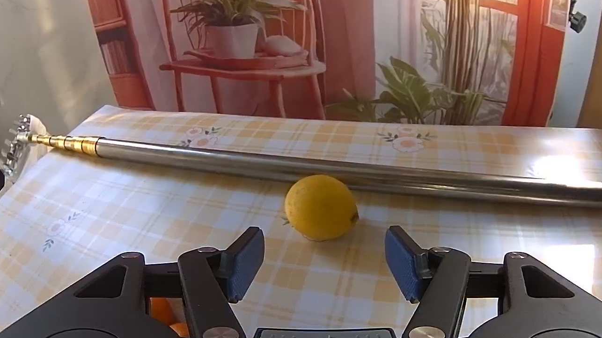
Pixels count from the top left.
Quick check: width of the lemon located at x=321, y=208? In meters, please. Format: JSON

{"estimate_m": 0.060}

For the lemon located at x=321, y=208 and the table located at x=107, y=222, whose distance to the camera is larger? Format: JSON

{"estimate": "table"}

